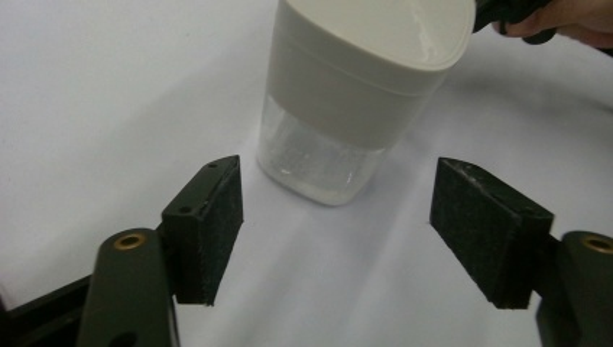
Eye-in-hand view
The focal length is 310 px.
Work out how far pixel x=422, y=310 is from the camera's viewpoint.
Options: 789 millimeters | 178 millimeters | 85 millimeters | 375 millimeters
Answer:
178 millimeters
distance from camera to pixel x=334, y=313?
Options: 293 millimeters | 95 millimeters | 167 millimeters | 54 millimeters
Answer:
167 millimeters
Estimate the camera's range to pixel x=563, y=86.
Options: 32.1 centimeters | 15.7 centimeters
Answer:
32.1 centimeters
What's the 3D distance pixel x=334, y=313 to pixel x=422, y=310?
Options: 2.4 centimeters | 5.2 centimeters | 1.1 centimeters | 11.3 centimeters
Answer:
5.2 centimeters
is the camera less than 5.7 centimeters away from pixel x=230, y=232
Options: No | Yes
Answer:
No
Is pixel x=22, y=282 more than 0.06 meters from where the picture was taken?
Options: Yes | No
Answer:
Yes
